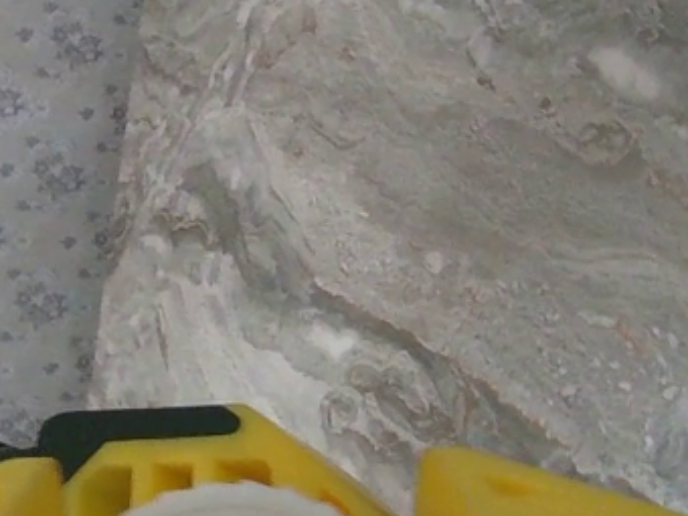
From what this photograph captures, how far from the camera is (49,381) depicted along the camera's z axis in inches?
27.28

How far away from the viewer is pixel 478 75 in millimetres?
350

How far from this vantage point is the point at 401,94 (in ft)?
1.265

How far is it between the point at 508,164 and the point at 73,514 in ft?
0.800

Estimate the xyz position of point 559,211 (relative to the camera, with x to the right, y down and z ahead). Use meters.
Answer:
(0.082, -0.019, 0.317)

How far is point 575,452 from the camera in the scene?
0.309 meters

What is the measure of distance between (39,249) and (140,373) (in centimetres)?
16.8

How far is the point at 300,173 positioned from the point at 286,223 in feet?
0.100

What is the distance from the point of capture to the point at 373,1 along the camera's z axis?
1.325 ft

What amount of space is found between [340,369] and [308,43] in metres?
0.182

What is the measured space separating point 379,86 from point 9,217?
39.4 cm

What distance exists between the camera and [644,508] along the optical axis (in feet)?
0.264

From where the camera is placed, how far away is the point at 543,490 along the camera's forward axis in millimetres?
84

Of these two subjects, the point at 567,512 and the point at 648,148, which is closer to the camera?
the point at 567,512

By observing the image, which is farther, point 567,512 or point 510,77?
point 510,77

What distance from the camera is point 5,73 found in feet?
2.028

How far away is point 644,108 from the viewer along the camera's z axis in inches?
11.49

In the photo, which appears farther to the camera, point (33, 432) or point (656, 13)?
point (33, 432)

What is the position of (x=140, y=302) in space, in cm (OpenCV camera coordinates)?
(-15.4, 3.4, 59.0)

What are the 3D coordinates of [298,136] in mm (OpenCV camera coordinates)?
(-26, -69, 448)

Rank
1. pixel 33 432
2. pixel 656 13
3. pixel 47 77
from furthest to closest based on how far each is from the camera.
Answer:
pixel 33 432, pixel 47 77, pixel 656 13

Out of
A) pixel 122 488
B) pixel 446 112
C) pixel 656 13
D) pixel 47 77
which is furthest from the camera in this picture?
pixel 47 77

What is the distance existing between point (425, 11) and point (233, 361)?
238 mm
